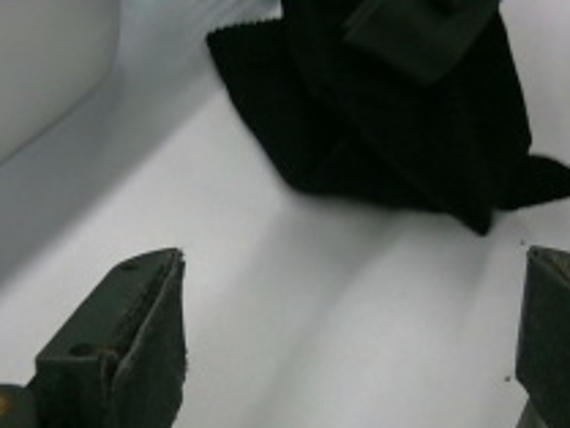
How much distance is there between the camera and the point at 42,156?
195 mm

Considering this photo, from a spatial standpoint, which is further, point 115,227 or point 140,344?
point 115,227

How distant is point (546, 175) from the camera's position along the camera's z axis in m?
0.226

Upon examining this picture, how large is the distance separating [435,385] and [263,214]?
7.8cm

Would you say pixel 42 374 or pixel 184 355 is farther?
pixel 184 355

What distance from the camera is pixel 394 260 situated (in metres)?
0.200

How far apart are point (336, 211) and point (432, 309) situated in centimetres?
4.7

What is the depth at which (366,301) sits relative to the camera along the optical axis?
191 mm

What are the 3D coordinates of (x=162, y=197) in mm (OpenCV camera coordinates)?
(-40, -5, 196)

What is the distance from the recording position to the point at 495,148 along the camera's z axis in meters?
0.213

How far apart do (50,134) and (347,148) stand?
9.9 cm

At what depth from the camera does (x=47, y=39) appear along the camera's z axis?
0.556 feet

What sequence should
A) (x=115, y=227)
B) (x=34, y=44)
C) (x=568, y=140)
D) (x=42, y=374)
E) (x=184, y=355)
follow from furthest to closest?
(x=568, y=140)
(x=115, y=227)
(x=34, y=44)
(x=184, y=355)
(x=42, y=374)

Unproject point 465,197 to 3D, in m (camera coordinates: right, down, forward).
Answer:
(0.061, -0.005, 0.199)

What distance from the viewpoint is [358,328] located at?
18.5 cm

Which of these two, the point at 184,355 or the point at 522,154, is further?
the point at 522,154

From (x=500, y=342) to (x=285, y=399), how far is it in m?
0.076

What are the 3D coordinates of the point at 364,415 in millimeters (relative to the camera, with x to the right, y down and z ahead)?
(23, 60, 171)

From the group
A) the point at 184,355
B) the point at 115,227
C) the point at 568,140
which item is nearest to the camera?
the point at 184,355

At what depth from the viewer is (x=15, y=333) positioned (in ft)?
0.541

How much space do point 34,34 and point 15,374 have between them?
0.092m

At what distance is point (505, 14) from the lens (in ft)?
0.920

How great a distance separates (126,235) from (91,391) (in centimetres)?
12.4
